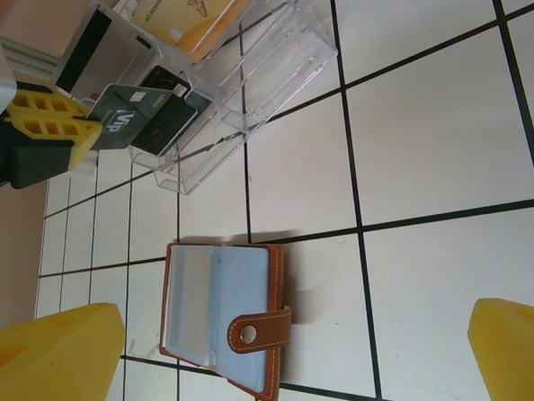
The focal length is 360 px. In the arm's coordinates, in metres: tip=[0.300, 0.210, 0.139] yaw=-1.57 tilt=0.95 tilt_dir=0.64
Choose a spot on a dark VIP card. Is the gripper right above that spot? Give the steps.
Dark VIP card: pixel (124, 118)
Going straight down, the gripper lands at: (449, 296)
Gap right in the picture ~ -0.202 m
Gap up in the picture ~ 0.135 m
Picture right, in the arm's axes = (cos(yaw), sin(yaw)) = (cos(-1.57), sin(-1.57)) = (0.001, -1.000)
Picture up, in the arm's axes = (-sin(yaw), cos(yaw)) = (1.000, 0.001)
Move = gap right * picture right + gap up * picture up = -0.202 * (0.001, -1.000) + 0.135 * (1.000, 0.001) = (0.135, 0.202) m
Goal = tip + move = (0.300, 0.210) + (0.135, 0.202) = (0.435, 0.412) m
Length of the move = sqrt(0.135**2 + 0.202**2) = 0.243 m
Lined up (within 0.02 m)? 0.243 >= 0.02, so no
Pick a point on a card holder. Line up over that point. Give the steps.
Card holder: pixel (220, 311)
Going straight down, the gripper lands at: (449, 296)
Gap right in the picture ~ -0.168 m
Gap up in the picture ~ -0.014 m
Picture right, in the arm's axes = (cos(yaw), sin(yaw)) = (cos(-1.57), sin(-1.57)) = (0.001, -1.000)
Picture up, in the arm's axes = (-sin(yaw), cos(yaw)) = (1.000, 0.001)
Move = gap right * picture right + gap up * picture up = -0.168 * (0.001, -1.000) + (-0.014) * (1.000, 0.001) = (-0.014, 0.168) m
Goal = tip + move = (0.300, 0.210) + (-0.014, 0.168) = (0.286, 0.378) m
Length of the move = sqrt((-0.014)**2 + 0.168**2) = 0.169 m
Lined up before the move (within 0.02 m)? 0.169 >= 0.02, so no
